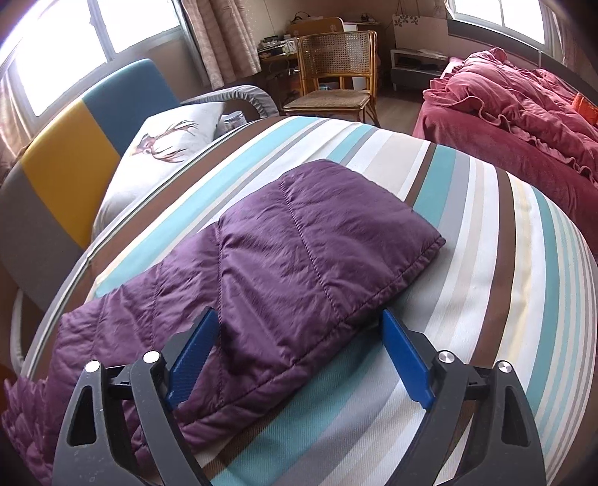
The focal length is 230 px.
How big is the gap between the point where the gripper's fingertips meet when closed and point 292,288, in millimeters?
19

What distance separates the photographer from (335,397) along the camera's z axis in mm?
93

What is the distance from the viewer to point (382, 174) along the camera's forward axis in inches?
7.30

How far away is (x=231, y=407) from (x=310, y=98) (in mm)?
1096

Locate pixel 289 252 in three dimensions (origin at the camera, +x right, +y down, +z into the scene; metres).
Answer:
(-0.005, 0.002, 0.134)

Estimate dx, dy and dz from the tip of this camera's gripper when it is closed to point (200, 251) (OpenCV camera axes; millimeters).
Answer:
(-70, -35, 22)

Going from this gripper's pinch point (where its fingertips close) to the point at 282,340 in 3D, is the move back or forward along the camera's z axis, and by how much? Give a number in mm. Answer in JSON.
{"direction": "back", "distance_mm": 25}

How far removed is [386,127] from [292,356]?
57.48 inches

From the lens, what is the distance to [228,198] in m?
0.196

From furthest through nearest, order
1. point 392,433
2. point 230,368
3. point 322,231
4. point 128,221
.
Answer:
point 128,221, point 322,231, point 230,368, point 392,433

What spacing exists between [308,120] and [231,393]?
0.311 metres

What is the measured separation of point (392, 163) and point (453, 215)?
0.254 ft

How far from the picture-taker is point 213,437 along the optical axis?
0.264 ft

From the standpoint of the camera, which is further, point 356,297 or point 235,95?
point 235,95

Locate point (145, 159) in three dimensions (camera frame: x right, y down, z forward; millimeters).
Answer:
(-392, -229, 462)

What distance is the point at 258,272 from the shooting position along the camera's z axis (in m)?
0.130

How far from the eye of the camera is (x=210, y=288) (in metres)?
0.131

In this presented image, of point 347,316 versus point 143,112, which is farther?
point 143,112

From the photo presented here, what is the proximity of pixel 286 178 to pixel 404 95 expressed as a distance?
7.261ft

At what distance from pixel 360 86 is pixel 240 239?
1.568 metres

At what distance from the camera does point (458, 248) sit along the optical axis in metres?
0.132

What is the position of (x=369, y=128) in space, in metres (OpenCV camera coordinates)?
(0.084, -0.144, 0.237)

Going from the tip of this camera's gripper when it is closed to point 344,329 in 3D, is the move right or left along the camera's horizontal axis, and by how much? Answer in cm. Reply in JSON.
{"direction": "right", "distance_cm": 2.1}

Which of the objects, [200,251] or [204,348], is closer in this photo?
[204,348]

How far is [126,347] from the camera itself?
10.4cm

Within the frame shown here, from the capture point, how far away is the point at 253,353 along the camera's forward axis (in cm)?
10.3

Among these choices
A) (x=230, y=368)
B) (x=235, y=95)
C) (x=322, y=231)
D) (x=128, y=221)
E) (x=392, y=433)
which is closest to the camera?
(x=392, y=433)
